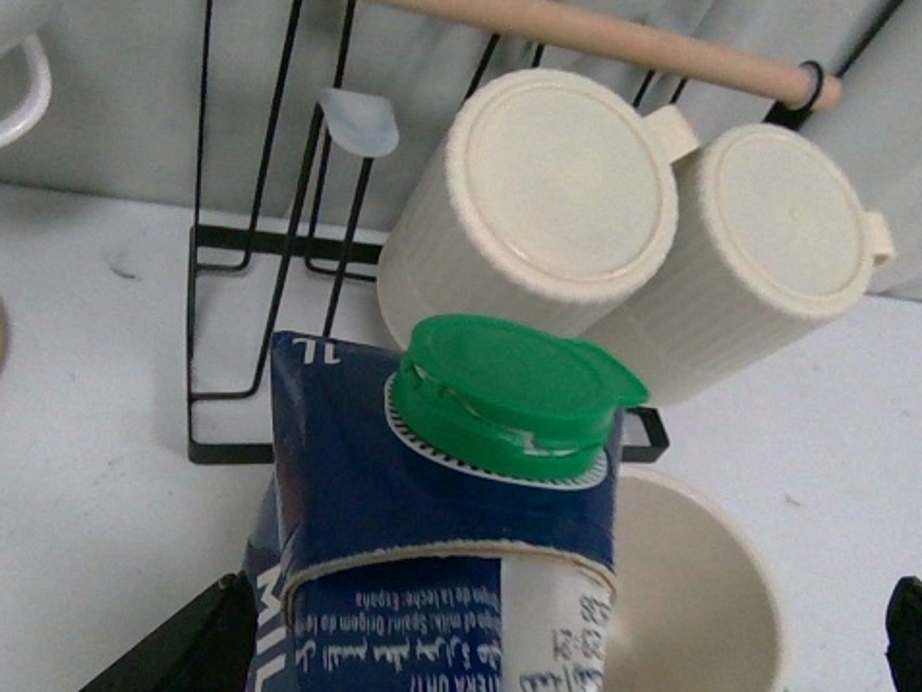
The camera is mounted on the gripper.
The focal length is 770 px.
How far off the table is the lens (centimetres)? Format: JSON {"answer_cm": 27.9}
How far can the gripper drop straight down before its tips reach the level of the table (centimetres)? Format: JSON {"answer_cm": 19.4}
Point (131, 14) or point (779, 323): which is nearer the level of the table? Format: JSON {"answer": "point (131, 14)"}
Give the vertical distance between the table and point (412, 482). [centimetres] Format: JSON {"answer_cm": 20.3}
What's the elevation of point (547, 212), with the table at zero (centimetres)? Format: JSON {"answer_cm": 15.5}
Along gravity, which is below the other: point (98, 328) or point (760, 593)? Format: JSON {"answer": "point (98, 328)"}
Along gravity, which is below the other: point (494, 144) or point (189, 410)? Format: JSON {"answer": "point (189, 410)"}
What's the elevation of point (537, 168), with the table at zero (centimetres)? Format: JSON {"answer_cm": 16.0}
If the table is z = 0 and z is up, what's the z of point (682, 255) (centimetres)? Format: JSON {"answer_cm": 14.4}
